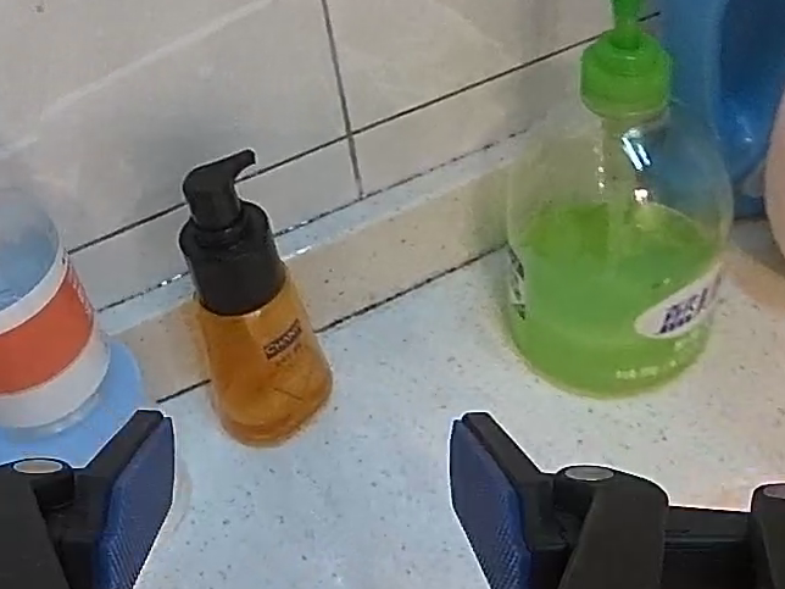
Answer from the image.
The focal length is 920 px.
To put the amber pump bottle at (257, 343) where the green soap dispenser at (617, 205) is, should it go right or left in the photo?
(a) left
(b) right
(b) right
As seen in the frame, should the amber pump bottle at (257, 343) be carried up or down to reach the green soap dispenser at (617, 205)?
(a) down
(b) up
(b) up
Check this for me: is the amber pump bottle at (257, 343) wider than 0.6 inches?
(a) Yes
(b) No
(a) Yes
